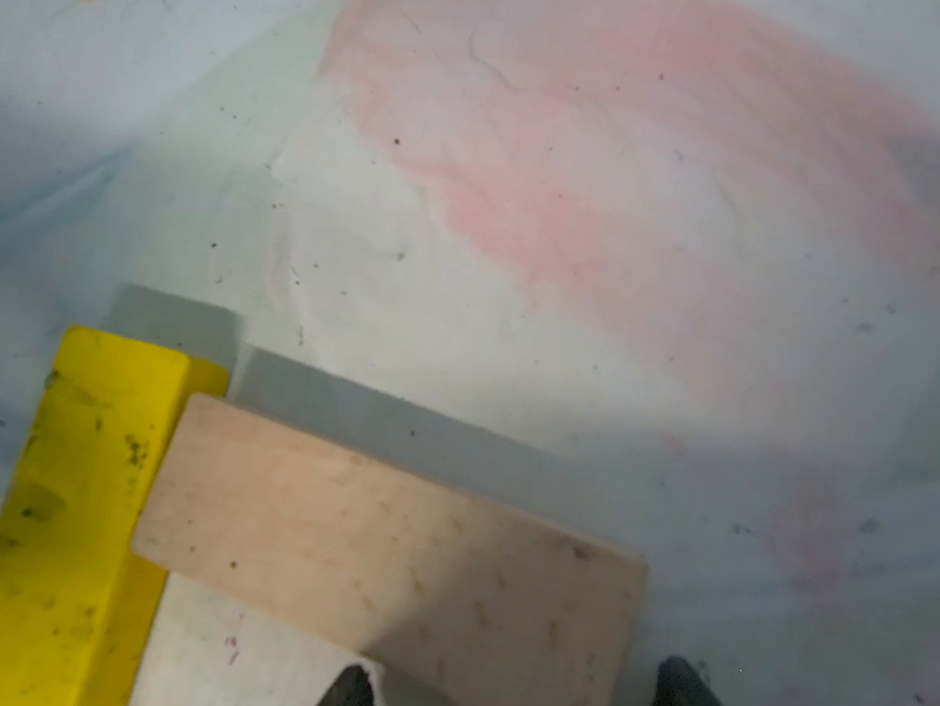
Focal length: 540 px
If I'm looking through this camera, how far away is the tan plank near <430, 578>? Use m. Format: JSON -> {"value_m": 0.092}
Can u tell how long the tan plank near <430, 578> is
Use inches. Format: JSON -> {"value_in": 3.5}
